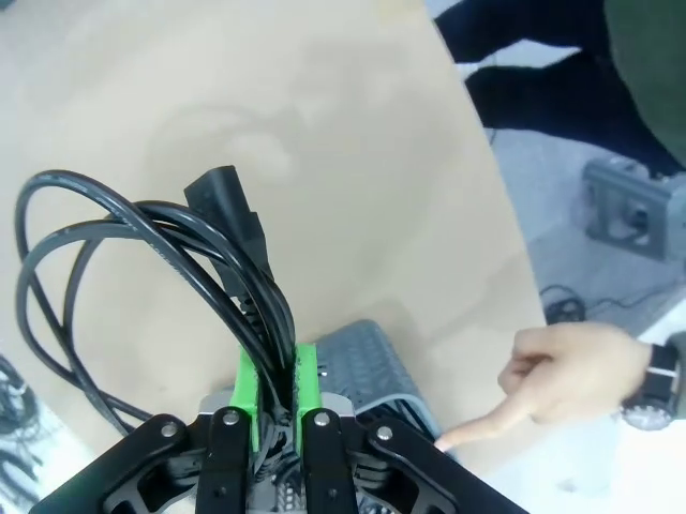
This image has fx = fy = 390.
- the point at x=194, y=337 depth from viewpoint: 36.3 cm
- proximity winner the point at x=667, y=135 vs the point at x=81, y=183: the point at x=81, y=183
- the point at x=49, y=387 depth (from camera): 36.3 cm
- true distance the point at x=49, y=387 to the point at x=422, y=379: 44.7 cm
